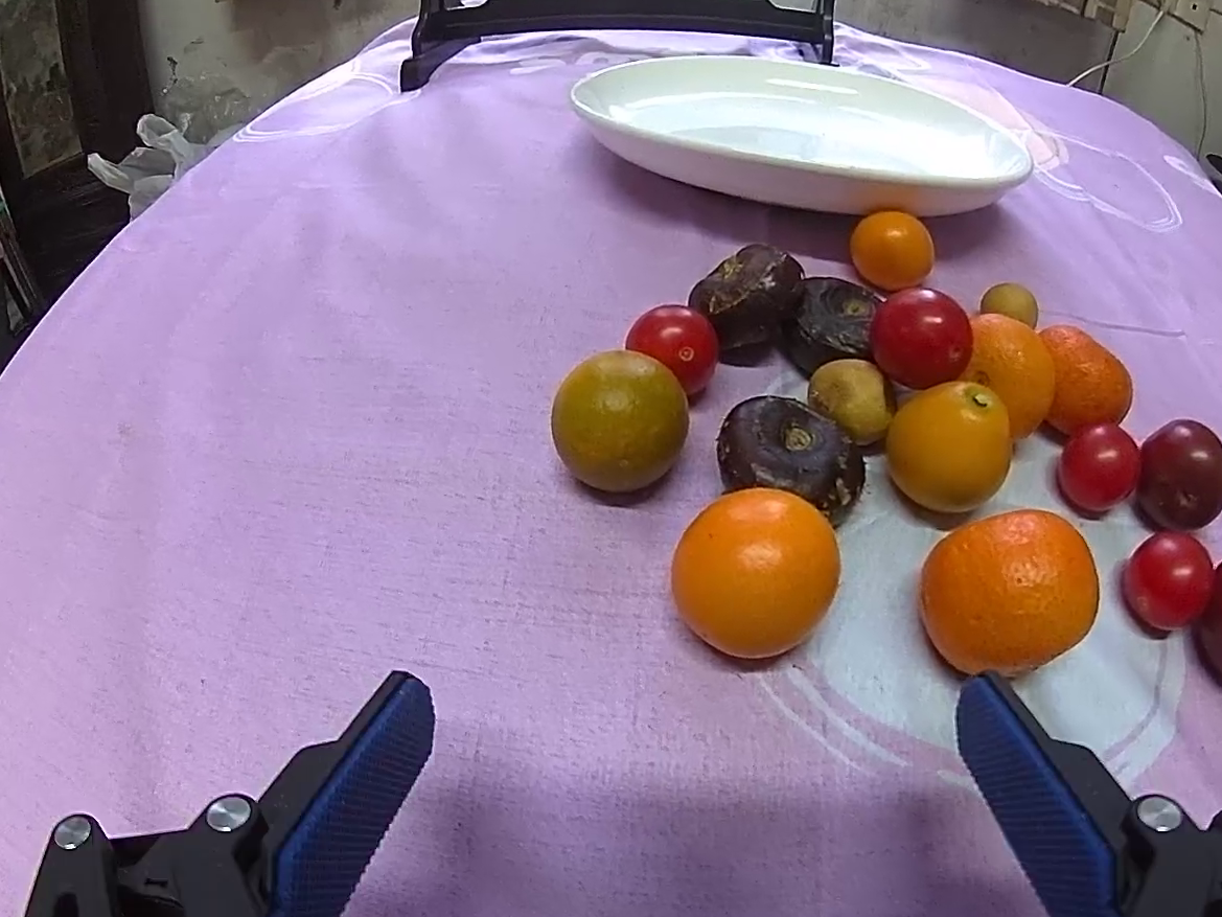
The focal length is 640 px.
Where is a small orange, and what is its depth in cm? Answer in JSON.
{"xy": [757, 564], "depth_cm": 13.3}
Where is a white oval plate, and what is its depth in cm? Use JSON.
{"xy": [798, 135], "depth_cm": 34.2}
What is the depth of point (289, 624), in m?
0.147
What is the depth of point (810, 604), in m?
0.136
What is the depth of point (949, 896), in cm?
11.7
